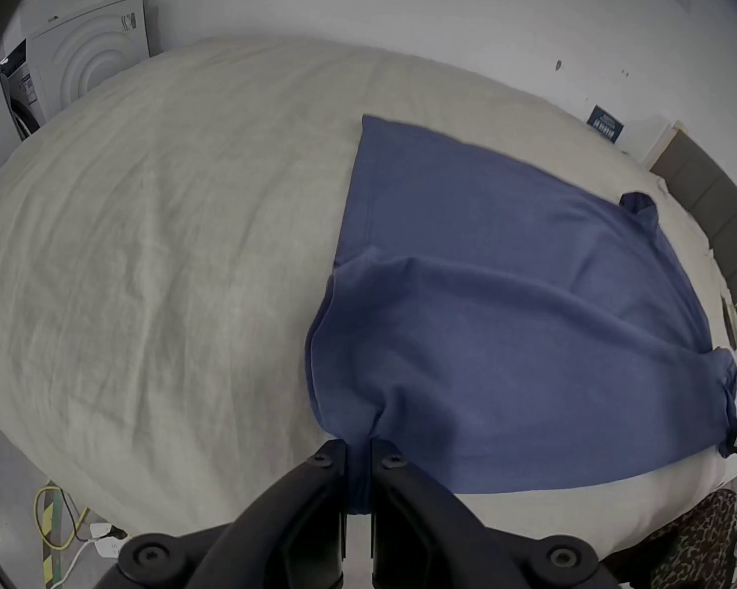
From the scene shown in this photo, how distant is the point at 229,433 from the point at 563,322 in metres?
0.233

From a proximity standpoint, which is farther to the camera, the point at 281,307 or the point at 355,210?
the point at 355,210

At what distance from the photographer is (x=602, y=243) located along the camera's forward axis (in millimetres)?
250

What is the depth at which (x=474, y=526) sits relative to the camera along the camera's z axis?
5.0cm

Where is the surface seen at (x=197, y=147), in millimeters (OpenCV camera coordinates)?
(-165, -150, 223)

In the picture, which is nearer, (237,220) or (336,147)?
(237,220)

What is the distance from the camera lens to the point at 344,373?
13.7 cm

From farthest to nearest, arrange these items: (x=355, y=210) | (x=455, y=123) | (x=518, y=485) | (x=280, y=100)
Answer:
(x=455, y=123)
(x=280, y=100)
(x=355, y=210)
(x=518, y=485)

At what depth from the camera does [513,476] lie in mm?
132

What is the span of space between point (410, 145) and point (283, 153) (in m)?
0.127

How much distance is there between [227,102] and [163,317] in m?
0.309

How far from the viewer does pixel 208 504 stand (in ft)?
0.297

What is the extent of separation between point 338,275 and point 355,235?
0.125 ft

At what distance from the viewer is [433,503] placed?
6.1 cm

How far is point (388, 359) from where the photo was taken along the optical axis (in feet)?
0.482

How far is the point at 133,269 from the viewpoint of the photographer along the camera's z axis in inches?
5.68

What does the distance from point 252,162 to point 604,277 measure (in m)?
0.349

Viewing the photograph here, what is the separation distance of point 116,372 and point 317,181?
0.193 metres

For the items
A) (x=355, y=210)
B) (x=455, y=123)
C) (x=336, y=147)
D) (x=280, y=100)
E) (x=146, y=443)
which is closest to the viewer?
(x=146, y=443)

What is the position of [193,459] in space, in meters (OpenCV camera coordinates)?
(-0.082, 0.076, 0.100)

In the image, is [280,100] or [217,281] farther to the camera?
[280,100]

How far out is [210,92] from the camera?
0.993 ft

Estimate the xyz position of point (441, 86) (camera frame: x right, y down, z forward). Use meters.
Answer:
(0.142, -0.404, 0.443)
